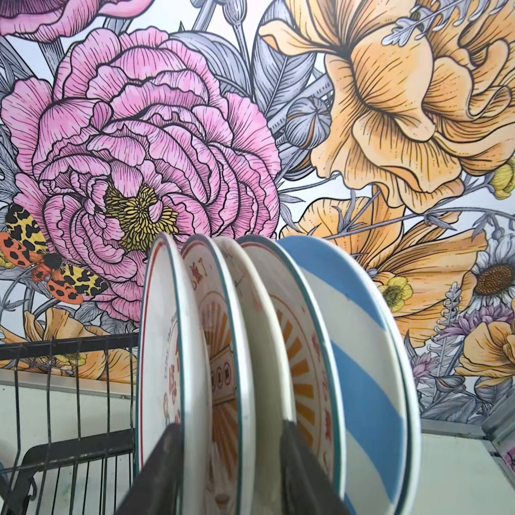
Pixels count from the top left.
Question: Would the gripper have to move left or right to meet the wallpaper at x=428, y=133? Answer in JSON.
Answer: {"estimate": "right"}

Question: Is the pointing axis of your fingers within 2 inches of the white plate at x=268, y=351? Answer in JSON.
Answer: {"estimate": true}

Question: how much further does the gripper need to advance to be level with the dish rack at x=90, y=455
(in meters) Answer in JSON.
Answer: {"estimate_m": 0.19}

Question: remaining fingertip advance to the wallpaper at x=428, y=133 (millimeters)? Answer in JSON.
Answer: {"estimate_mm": 294}

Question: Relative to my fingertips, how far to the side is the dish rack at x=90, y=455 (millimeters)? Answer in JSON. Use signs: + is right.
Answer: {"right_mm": -185}

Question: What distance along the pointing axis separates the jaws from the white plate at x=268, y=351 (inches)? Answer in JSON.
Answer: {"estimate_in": 1}

